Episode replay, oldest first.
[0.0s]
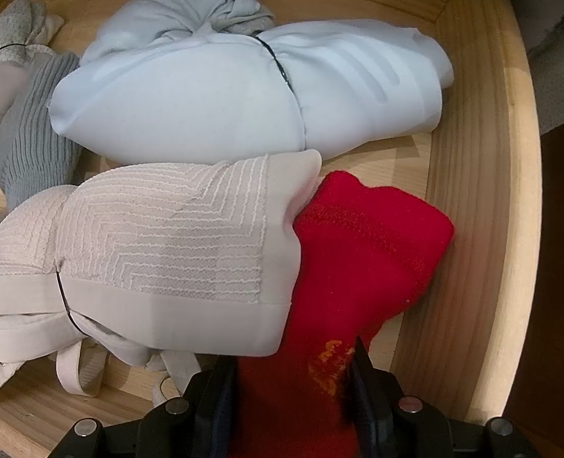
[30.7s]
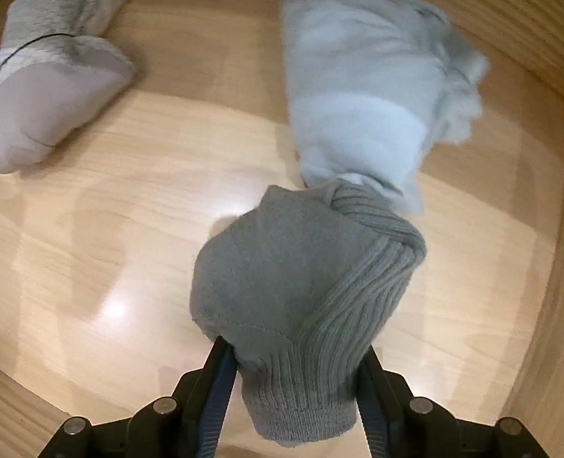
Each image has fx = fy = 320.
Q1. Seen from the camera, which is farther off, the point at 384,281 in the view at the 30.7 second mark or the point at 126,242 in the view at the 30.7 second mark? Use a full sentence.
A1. Between the point at 384,281 in the view at the 30.7 second mark and the point at 126,242 in the view at the 30.7 second mark, the greater distance from the camera belongs to the point at 126,242 in the view at the 30.7 second mark.

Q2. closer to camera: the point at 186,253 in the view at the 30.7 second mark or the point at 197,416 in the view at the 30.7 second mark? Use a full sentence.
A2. Between the point at 186,253 in the view at the 30.7 second mark and the point at 197,416 in the view at the 30.7 second mark, the one that comes first in depth is the point at 197,416 in the view at the 30.7 second mark.

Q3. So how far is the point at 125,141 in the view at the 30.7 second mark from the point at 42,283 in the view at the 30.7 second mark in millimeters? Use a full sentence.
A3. Between the point at 125,141 in the view at the 30.7 second mark and the point at 42,283 in the view at the 30.7 second mark, the distance is 78 mm.

